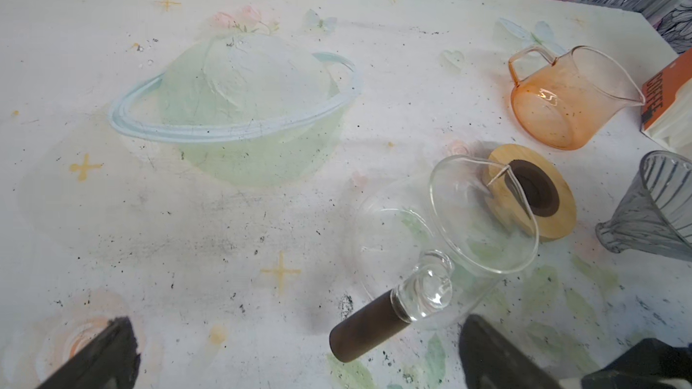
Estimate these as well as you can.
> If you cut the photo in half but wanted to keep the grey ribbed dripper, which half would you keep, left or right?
right
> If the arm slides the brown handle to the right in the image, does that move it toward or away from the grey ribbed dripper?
toward
